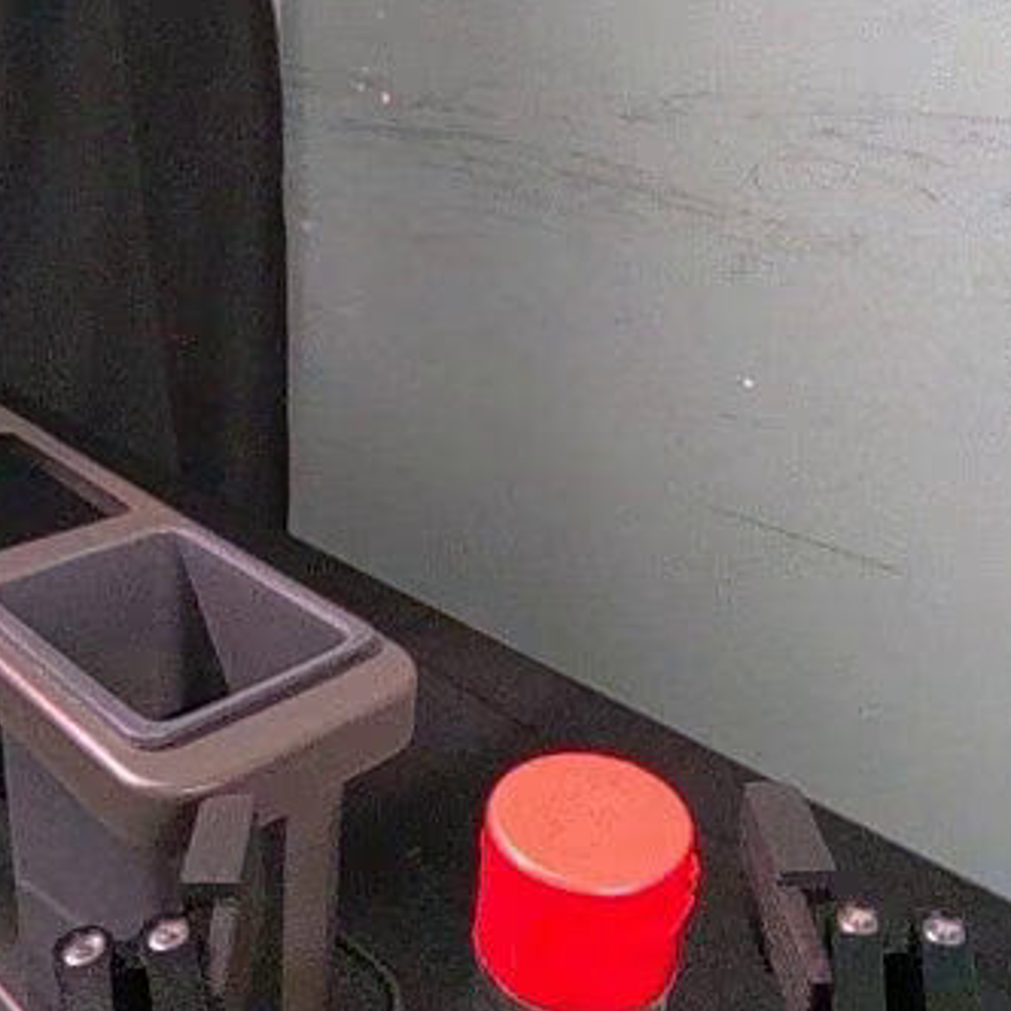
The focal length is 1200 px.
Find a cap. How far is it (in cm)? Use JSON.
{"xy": [589, 887], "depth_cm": 15.3}
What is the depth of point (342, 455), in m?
1.022
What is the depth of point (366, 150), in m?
0.921
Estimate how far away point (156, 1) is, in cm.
91.0
